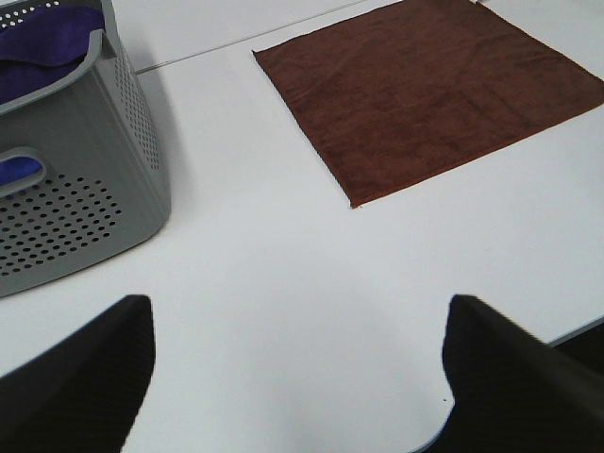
[request] What's the sideways correction so the jaws line up with the basket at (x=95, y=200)?
[reply] left by 17.2 cm
